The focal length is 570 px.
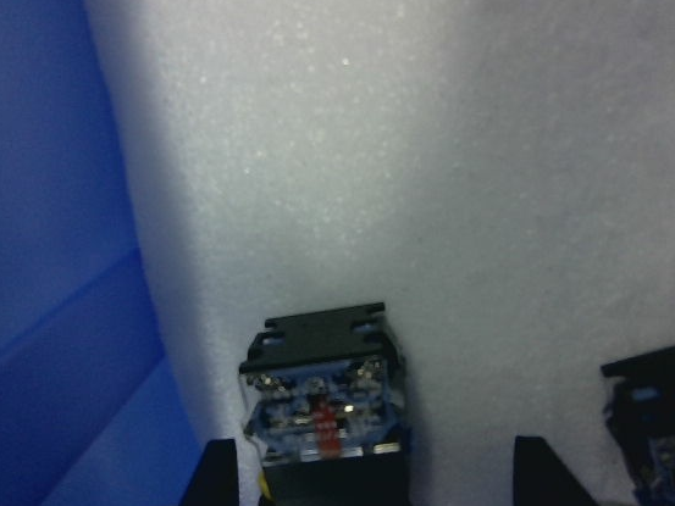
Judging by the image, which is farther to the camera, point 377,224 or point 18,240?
point 377,224

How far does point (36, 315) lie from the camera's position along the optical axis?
132mm

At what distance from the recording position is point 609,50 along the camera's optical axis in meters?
0.14

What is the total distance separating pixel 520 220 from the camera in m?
0.16

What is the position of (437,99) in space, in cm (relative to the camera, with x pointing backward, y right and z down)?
(-15.3, 2.7, -4.1)

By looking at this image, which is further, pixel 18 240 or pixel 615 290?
pixel 615 290

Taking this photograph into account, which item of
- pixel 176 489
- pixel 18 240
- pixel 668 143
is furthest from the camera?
pixel 176 489

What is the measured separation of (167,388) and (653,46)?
17.0cm

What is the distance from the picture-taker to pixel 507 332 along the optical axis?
0.17 metres

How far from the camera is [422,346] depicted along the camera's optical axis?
17.7 cm

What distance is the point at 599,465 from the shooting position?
0.599ft

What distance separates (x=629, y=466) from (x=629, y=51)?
0.12 metres

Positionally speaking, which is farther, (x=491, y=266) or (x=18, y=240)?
(x=491, y=266)

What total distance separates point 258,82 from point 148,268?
0.07 m

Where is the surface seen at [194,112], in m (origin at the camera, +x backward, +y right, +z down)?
(-0.160, -0.041, -0.040)

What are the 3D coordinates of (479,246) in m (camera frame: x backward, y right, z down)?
(-0.165, 0.041, -0.002)

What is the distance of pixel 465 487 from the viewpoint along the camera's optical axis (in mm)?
192

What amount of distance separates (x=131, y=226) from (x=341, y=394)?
0.269ft

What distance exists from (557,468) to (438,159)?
0.08 metres

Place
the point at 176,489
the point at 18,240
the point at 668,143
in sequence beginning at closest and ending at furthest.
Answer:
the point at 18,240 < the point at 668,143 < the point at 176,489

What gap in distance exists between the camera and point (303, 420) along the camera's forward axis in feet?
0.51

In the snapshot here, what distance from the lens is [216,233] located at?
17.1 centimetres

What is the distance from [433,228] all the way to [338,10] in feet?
0.21
